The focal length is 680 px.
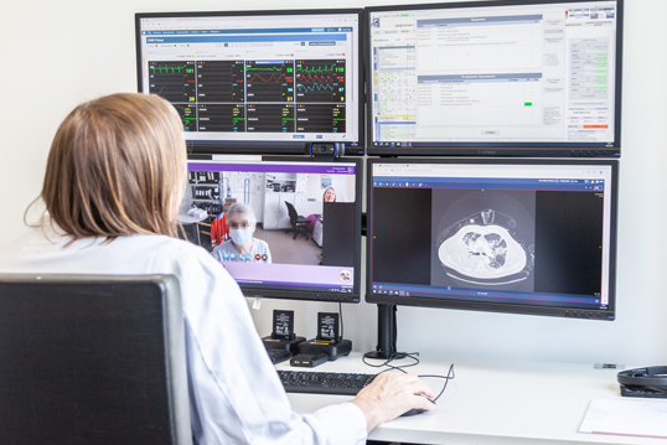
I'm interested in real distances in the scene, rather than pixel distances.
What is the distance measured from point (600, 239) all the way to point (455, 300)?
39 cm

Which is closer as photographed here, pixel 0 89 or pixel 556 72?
pixel 556 72

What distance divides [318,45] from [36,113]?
1.03 metres

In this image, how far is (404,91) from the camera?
1.84m

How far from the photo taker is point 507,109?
1776 mm

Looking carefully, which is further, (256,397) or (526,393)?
(526,393)

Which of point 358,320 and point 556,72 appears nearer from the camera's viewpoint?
point 556,72

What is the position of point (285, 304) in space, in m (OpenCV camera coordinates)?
(-0.15, 0.26, 2.14)

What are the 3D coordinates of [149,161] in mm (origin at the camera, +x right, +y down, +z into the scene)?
(-286, -94, 1049)

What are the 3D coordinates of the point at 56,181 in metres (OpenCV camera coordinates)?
(-0.43, -0.06, 1.04)

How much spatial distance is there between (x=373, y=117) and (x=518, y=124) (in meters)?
0.39

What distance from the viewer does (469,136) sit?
1.81 metres

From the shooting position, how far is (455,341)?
6.55 feet

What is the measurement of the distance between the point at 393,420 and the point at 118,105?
2.63 ft

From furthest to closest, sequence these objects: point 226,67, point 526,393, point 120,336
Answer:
point 226,67 → point 526,393 → point 120,336

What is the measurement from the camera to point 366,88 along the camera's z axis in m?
1.87

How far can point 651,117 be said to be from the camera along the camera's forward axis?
1.80 meters

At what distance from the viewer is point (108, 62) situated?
86.3 inches

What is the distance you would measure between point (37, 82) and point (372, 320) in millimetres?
1361

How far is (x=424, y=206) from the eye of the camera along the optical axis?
1.79 meters

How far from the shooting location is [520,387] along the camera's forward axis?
1.64 m

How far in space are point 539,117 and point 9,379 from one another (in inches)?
54.4

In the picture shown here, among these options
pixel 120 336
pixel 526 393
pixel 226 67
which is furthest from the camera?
pixel 226 67
